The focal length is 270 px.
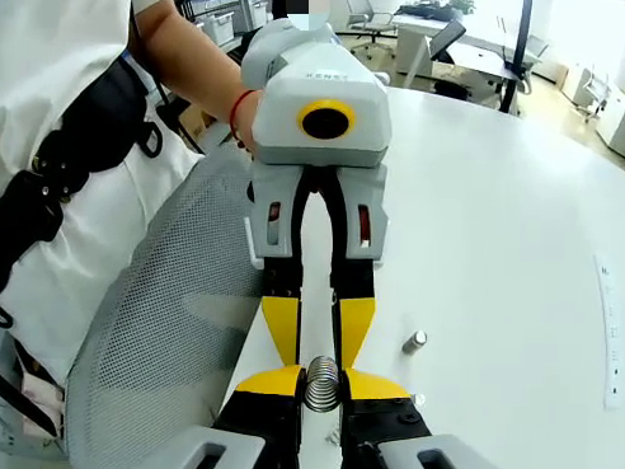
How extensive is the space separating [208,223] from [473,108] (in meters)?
0.698

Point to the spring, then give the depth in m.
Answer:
(319, 381), 0.100 m

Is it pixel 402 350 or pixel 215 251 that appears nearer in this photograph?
pixel 402 350

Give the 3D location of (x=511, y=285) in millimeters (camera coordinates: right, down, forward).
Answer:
(283, 71, 304)

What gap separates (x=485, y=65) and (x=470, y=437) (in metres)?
0.938

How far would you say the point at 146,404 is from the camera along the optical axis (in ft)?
0.681

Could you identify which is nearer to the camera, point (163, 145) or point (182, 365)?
point (163, 145)

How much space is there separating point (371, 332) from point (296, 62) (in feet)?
0.929

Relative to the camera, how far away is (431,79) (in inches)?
83.73

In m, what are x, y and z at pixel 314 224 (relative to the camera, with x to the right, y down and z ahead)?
(0.003, -0.015, 0.397)

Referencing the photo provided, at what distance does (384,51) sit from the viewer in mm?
2821

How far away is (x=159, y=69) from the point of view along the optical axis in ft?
0.717

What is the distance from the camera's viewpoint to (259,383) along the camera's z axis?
88 millimetres

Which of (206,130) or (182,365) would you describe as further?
(206,130)

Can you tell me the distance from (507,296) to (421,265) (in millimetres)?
139

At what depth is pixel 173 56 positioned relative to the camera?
8.17 inches

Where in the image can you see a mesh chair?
(153, 336)

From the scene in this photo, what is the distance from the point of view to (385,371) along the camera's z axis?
0.269 meters

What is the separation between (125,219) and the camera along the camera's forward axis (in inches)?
7.28
